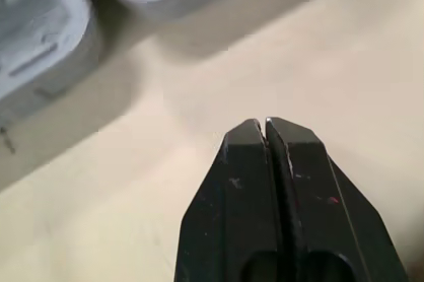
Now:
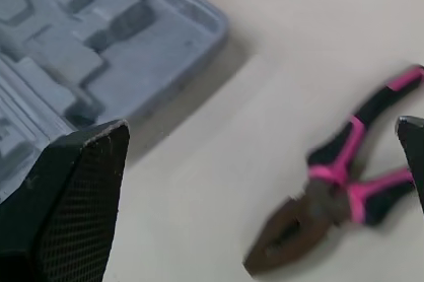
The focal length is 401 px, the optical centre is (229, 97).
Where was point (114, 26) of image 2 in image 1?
out of view
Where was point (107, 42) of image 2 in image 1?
out of view
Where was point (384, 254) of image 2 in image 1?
out of view
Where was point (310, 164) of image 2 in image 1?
out of view
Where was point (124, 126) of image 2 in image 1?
on the gripper
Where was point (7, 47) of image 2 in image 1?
out of view
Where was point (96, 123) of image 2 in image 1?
out of view
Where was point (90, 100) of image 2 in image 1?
out of view
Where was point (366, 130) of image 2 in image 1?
out of view
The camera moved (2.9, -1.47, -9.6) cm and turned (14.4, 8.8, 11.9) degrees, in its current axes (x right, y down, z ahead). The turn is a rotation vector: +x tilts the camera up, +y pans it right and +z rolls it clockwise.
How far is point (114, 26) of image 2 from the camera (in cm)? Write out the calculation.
Same point in image 1: out of view, so can't triangulate
Depth ~ 26.5 cm
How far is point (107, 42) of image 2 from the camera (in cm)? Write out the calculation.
Same point in image 1: out of view, so can't triangulate
Depth ~ 26.6 cm
